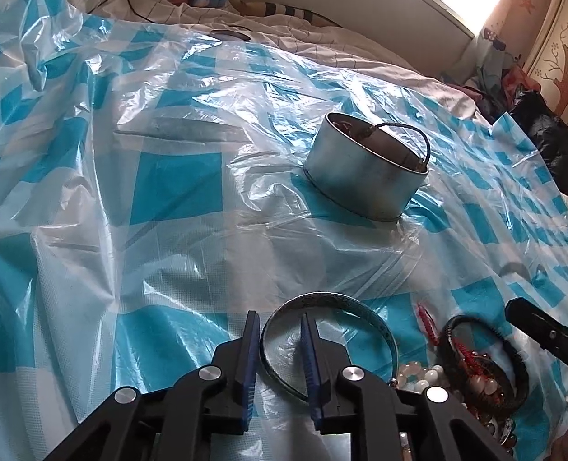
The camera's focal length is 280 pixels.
### Next: the point at (x=81, y=188) or the point at (x=155, y=219), which is closer to the camera?
The point at (x=81, y=188).

### Would the point at (x=282, y=135) be more than 6.7 inches from the camera in this shot?
Yep.

### Is the camera more than 5 inches away from the point at (x=234, y=117)?
Yep.

### From this vantage point, how far off is the point at (x=47, y=314)?
2.7 inches.

### Depth reading at the point at (x=217, y=45)?
17.2 inches.

### does the point at (x=148, y=317) sit further than 7 inches away from the lens
Nope.

### Can you measure the point at (x=282, y=135) to the point at (x=234, y=117)?
1.9 inches.

